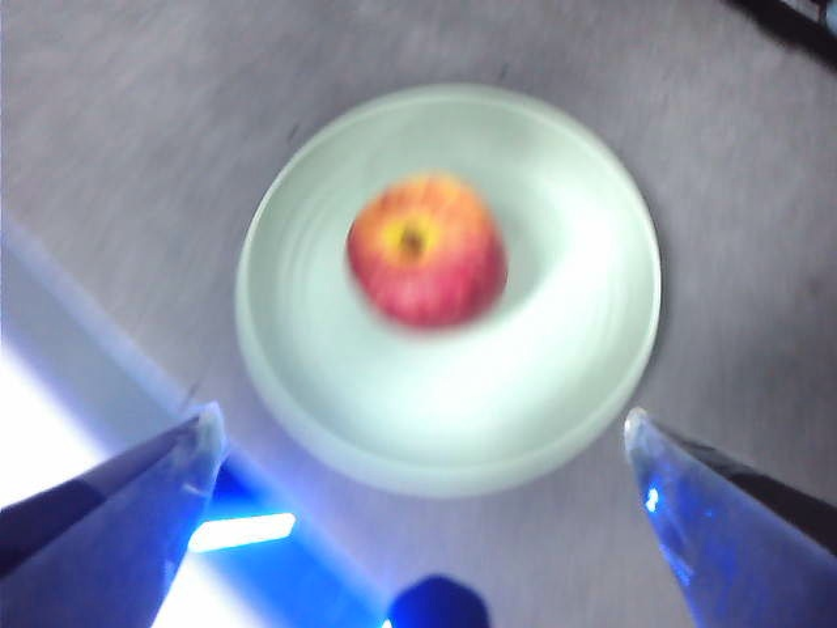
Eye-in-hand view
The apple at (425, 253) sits 23.9 cm from the camera.
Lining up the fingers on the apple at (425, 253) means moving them 0.1 cm to the left and 0.8 cm up.
